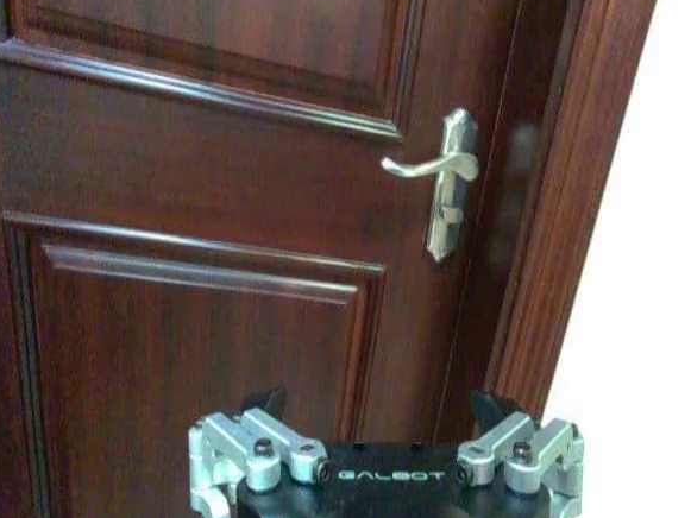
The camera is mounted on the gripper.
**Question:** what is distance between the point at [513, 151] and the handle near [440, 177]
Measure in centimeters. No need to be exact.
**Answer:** I get 9 centimeters.

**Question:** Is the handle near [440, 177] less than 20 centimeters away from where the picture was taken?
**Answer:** No.

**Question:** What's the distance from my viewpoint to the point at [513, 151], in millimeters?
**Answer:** It's about 467 millimeters away.

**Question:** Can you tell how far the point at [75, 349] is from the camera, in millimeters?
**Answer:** I'd say 523 millimeters.

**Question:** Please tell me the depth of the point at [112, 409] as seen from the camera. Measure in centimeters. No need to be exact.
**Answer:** 55 centimeters, roughly.

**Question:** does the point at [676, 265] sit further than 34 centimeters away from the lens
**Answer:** Yes.

